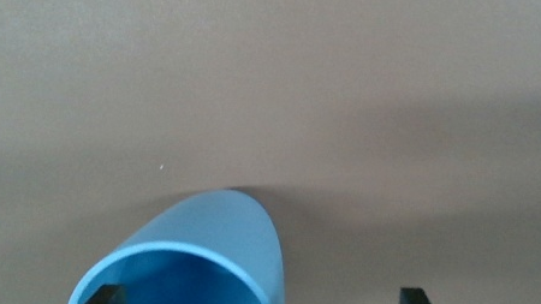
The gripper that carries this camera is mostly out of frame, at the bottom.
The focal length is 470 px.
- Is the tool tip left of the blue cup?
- no
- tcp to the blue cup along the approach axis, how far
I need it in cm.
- 10.0 centimetres
